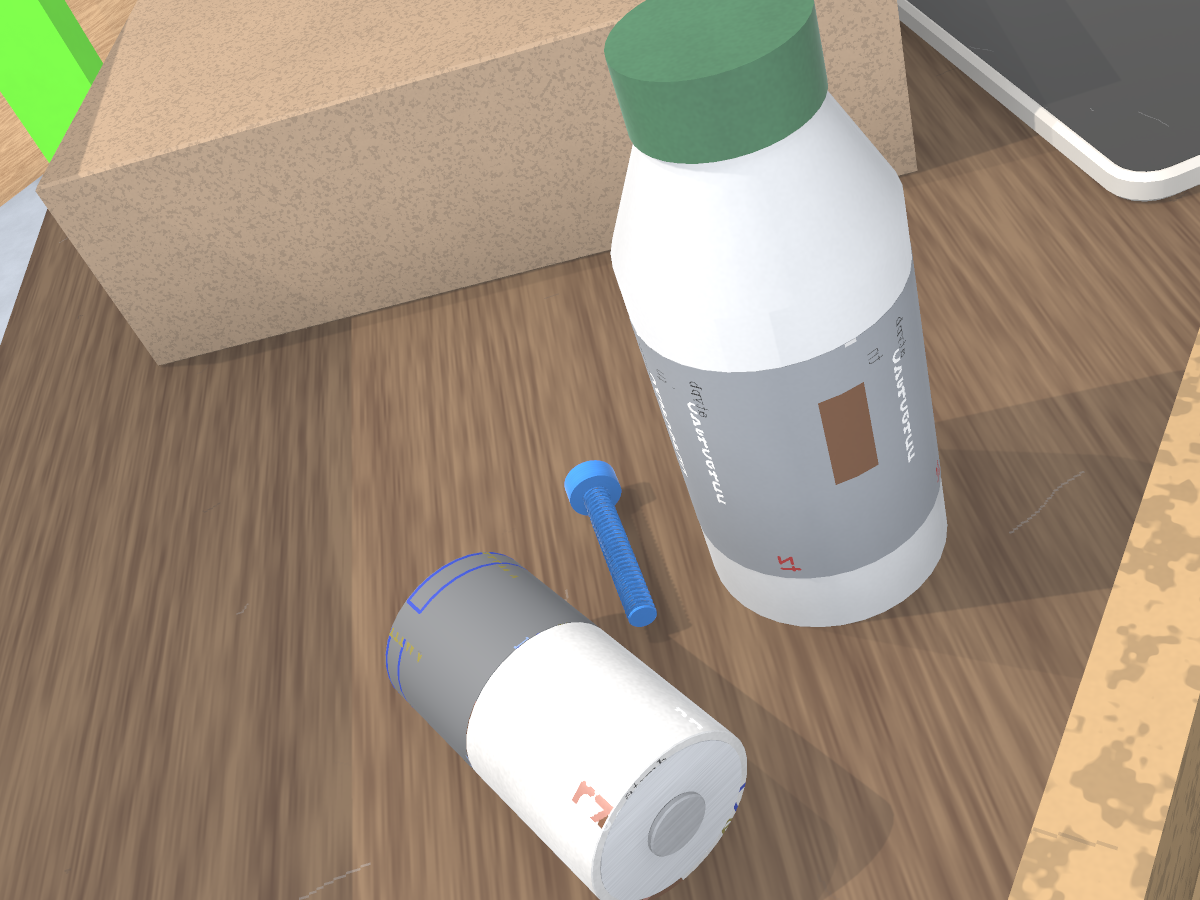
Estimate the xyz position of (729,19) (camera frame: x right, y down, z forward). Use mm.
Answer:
(18, -60, 173)

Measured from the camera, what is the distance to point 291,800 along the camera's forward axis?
23.9cm

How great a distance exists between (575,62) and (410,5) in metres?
0.06

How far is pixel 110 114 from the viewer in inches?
13.29

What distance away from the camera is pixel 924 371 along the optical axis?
0.21m

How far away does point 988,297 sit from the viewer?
0.28 metres

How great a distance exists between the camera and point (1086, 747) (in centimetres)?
12.3

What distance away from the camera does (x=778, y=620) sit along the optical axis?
0.24 meters

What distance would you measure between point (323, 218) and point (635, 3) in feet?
0.32

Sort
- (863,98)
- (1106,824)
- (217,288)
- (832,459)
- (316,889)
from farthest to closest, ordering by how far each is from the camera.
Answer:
(217,288), (863,98), (316,889), (832,459), (1106,824)

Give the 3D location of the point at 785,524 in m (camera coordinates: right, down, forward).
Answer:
(0.032, 0.013, 0.213)

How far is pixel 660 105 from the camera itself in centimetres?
16.9

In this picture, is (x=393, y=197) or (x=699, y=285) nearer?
(x=699, y=285)

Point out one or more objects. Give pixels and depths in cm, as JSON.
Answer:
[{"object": "battery", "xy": [566, 726], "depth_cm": 19.4}]

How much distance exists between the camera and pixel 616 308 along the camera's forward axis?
31.9 cm

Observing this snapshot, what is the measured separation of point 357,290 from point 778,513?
173 millimetres

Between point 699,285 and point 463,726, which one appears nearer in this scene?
point 699,285

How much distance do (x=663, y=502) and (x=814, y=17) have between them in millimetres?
121
